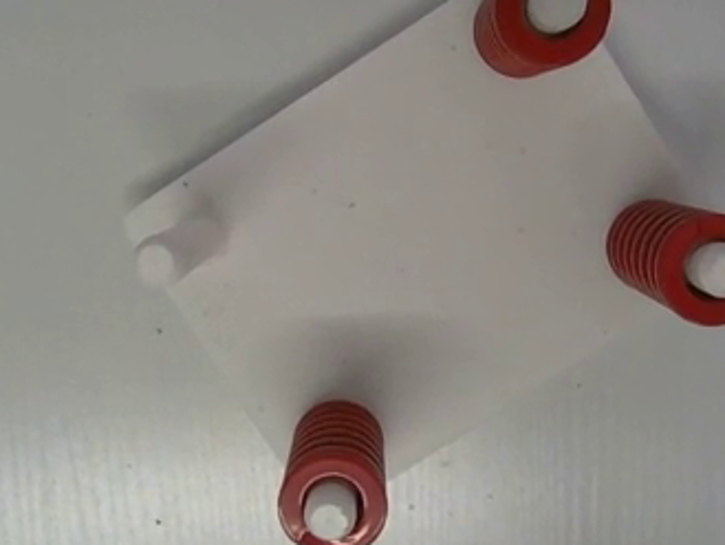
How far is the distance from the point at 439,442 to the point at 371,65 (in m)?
0.126

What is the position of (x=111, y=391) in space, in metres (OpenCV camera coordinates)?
(-0.086, 0.040, 0.295)

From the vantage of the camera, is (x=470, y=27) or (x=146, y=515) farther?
(x=146, y=515)

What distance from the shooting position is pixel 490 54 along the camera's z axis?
0.249 metres

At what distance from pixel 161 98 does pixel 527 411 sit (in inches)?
6.34

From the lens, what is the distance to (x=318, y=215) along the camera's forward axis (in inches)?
10.96

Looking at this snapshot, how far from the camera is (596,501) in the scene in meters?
0.300

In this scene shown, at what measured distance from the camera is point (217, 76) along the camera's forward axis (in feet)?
0.916

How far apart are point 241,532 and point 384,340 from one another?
0.085 metres

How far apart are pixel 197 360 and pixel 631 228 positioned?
14.7 centimetres

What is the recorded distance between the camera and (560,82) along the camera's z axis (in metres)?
0.273

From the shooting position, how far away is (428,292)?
0.926 ft

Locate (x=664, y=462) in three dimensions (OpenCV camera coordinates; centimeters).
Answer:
(10.3, 6.4, 29.8)

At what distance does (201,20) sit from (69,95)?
1.98 inches

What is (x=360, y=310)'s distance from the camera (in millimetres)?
283

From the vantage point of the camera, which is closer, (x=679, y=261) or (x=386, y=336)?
(x=679, y=261)

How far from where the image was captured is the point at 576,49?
21.9 centimetres

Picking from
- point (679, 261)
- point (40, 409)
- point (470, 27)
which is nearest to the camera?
point (679, 261)

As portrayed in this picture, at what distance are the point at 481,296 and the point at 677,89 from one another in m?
0.093

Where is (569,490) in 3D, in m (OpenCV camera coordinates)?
(0.071, 0.074, 0.300)

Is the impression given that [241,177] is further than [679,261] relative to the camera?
Yes

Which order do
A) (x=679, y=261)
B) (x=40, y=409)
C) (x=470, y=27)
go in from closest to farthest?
(x=679, y=261)
(x=470, y=27)
(x=40, y=409)

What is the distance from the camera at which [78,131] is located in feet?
0.925
